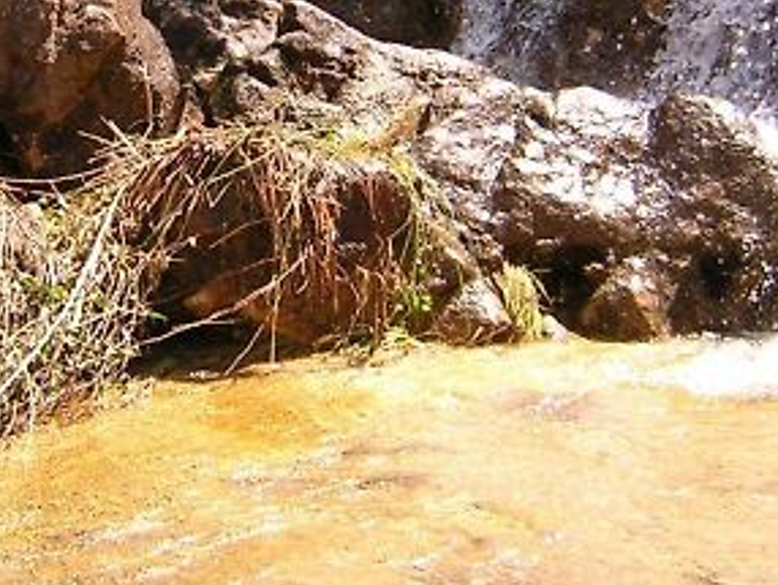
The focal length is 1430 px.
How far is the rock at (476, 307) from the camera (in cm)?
485.9
